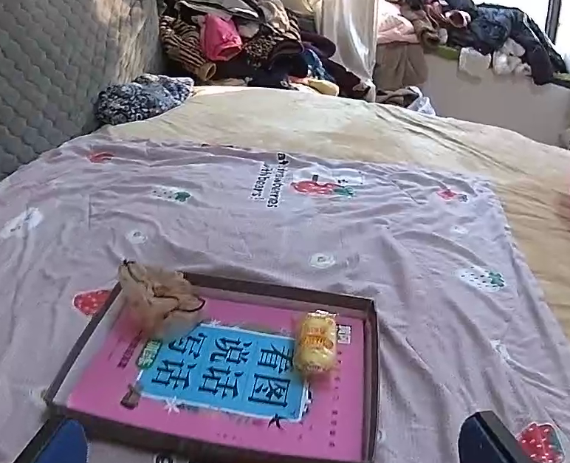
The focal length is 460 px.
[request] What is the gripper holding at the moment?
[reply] Nothing
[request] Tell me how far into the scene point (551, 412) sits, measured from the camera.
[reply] 404 millimetres.
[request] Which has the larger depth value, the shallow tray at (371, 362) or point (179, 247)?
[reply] Point (179, 247).
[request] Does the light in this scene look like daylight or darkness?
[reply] Daylight
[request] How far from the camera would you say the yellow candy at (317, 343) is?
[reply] 454 millimetres.
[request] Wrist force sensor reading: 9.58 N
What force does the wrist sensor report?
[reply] The wrist sensor reports a force of 9.58 N.
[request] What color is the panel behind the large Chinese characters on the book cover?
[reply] Light blue
